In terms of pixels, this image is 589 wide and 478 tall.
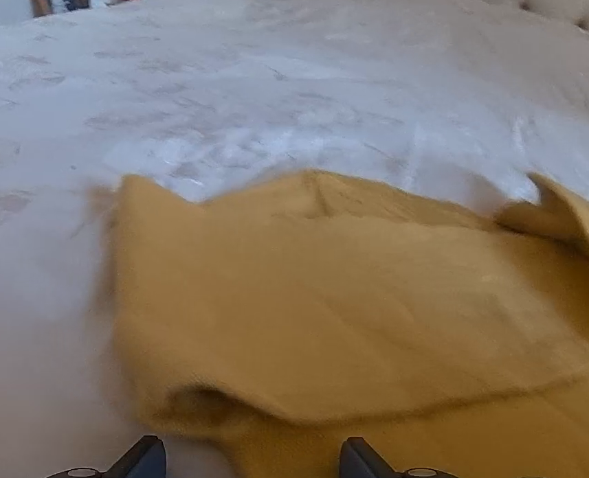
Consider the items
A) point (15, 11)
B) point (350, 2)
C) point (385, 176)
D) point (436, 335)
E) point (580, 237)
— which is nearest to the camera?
point (436, 335)

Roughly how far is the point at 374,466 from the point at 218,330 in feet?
0.286

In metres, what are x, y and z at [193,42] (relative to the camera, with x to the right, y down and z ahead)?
(-0.121, -0.251, 0.607)

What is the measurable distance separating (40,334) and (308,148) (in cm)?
22.2

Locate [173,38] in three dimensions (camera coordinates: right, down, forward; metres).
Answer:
(-0.150, -0.267, 0.622)

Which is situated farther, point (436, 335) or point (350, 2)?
point (350, 2)

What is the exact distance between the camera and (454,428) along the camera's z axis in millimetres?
157

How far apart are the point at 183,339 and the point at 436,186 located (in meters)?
0.213

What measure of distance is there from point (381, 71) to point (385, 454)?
54.1 centimetres

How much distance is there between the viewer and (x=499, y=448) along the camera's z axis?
15.2 centimetres

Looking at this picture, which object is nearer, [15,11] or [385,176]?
[385,176]

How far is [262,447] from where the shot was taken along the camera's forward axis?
0.464ft

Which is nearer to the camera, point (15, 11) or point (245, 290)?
point (245, 290)

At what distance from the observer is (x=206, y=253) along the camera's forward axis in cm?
21.9

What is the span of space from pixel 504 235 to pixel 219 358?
193 millimetres

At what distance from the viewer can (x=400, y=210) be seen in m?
0.286

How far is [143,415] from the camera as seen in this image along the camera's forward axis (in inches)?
5.71

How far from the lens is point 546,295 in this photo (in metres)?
0.235

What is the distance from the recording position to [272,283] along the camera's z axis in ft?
0.689

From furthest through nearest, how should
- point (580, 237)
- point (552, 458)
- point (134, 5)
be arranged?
point (134, 5), point (580, 237), point (552, 458)

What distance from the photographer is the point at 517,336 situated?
0.203 meters

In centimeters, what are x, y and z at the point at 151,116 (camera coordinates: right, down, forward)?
(-10.3, -9.3, 36.3)

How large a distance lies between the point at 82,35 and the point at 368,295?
564 mm
